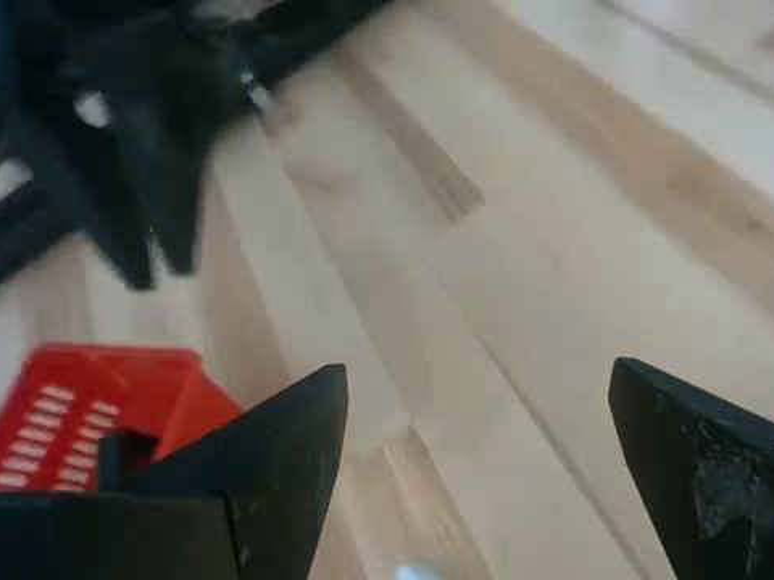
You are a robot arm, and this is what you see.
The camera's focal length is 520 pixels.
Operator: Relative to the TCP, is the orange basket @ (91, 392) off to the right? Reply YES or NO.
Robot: NO
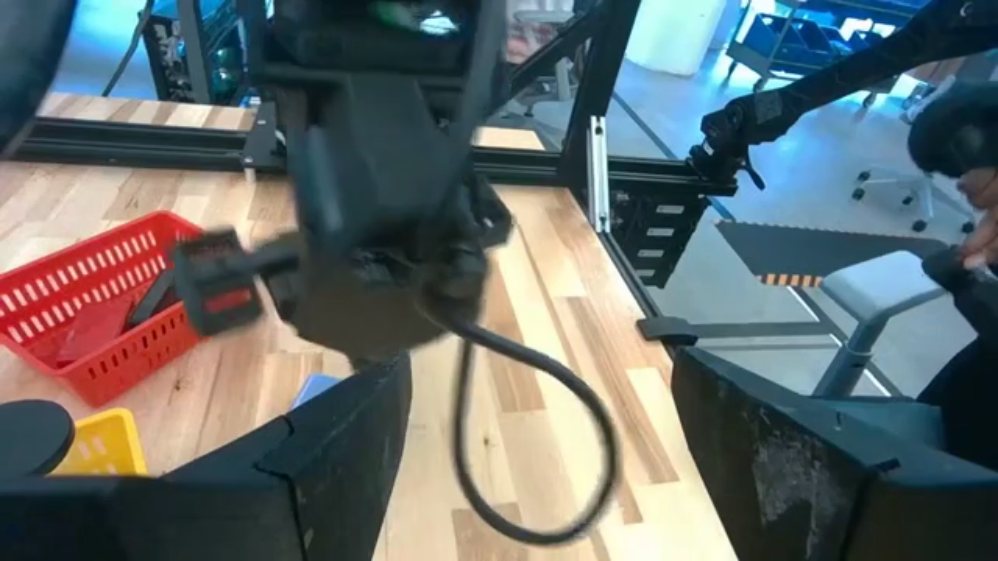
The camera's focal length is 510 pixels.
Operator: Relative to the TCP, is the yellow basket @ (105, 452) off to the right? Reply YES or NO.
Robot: NO
